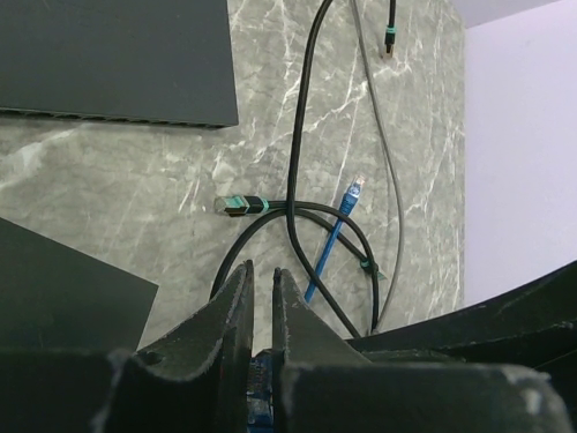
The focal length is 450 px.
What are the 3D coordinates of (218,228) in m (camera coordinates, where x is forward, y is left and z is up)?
(0.334, 0.052, -0.009)

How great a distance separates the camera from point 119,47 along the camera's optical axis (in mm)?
249

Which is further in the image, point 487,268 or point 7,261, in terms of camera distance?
point 487,268

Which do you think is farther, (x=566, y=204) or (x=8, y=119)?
(x=566, y=204)

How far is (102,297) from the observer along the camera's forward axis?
0.235 meters

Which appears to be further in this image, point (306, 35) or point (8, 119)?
point (306, 35)

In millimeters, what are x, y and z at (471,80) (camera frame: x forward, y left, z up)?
(847, -342, 255)

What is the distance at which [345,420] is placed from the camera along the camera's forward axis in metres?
0.030

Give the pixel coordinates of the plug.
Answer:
[253,386]

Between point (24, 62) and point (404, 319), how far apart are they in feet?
1.648

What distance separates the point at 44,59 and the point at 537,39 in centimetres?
82.7

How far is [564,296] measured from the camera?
142 mm

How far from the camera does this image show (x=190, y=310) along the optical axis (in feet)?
1.021

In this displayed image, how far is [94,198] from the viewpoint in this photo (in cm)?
26.0

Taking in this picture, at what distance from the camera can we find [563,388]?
14.2cm

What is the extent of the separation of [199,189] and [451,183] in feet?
1.774

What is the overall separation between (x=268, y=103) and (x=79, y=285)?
0.225 m

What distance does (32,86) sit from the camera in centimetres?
21.2
